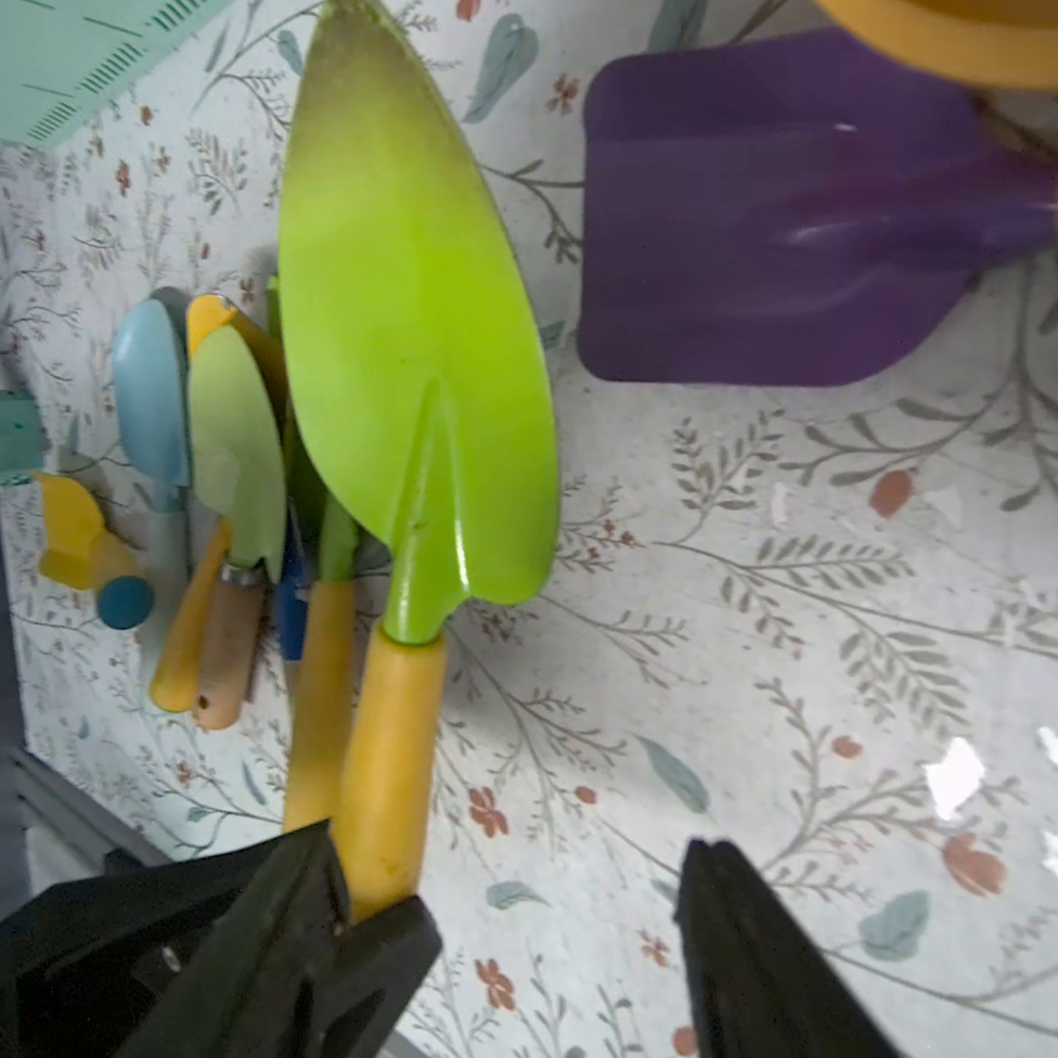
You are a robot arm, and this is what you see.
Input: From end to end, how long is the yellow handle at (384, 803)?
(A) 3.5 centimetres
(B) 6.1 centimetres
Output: (B) 6.1 centimetres
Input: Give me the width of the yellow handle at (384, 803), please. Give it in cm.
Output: 2.2 centimetres
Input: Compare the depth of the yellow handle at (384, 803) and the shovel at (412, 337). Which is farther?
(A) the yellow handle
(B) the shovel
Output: (A) the yellow handle
